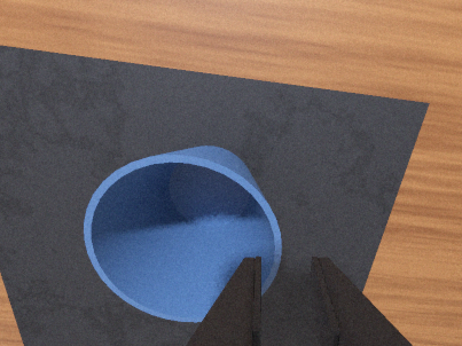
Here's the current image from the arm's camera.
Q: left shift needed to align gripper with the spot at (204, 304)?
A: Yes
Q: How far do the fingertips need to slide left or right to match up with the spot at (441, 222)? In inches, please. Roughly is fine. Positive means right.
A: 5
Q: How far does the cup lie from the point of view of this shot? In inches, please. Roughly is fine.
A: 7
Q: What is the distance that the fingertips are from the spot at (224, 5)? In inches, please. Roughly is fine.
A: 6
Q: Looking at the gripper, is the cup off to its left or its right?
A: left
Q: How far should the end effector advance along its axis to be level with the spot at (441, 222)? In inches, please. Roughly is fine.
A: 4
